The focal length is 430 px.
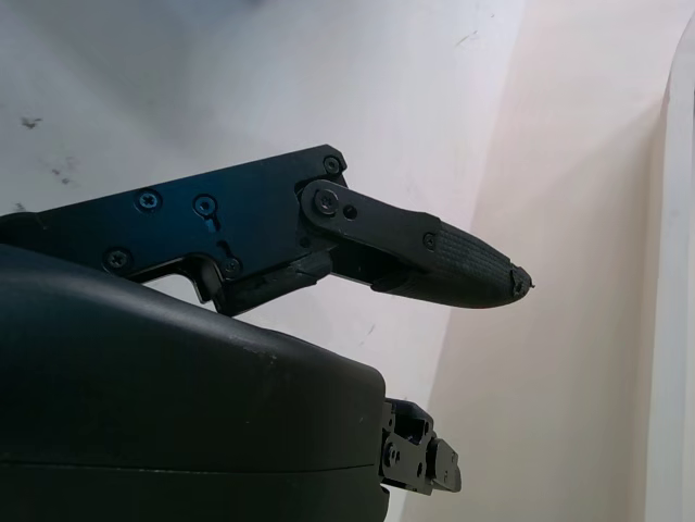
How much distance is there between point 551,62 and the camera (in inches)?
21.64

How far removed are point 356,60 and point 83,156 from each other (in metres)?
0.202

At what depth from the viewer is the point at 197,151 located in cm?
19.6

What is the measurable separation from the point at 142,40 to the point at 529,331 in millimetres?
429

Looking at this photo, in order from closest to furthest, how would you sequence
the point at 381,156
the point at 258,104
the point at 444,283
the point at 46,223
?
the point at 46,223, the point at 444,283, the point at 258,104, the point at 381,156

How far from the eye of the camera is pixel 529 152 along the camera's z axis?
0.523 metres

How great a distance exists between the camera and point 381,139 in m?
0.335

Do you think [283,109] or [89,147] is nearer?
[89,147]

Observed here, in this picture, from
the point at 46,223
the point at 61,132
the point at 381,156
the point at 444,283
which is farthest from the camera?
the point at 381,156

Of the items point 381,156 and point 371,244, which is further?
point 381,156

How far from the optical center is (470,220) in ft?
1.700

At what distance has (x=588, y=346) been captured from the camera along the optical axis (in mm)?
432

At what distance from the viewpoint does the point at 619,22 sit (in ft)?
1.732

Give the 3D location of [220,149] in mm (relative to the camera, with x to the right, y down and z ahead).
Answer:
(-66, -55, 207)

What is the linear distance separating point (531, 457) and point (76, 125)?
454 mm

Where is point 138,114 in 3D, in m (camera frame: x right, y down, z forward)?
(-0.088, -0.060, 0.172)

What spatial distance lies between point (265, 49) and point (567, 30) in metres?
0.499

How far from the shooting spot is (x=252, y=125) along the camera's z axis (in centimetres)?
22.3

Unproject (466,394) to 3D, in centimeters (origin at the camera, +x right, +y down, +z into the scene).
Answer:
(12.0, 14.4, 46.5)

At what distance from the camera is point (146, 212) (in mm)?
72

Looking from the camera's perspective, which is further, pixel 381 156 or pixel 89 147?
pixel 381 156

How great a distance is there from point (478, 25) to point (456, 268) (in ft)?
1.587

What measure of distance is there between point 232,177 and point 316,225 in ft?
0.059
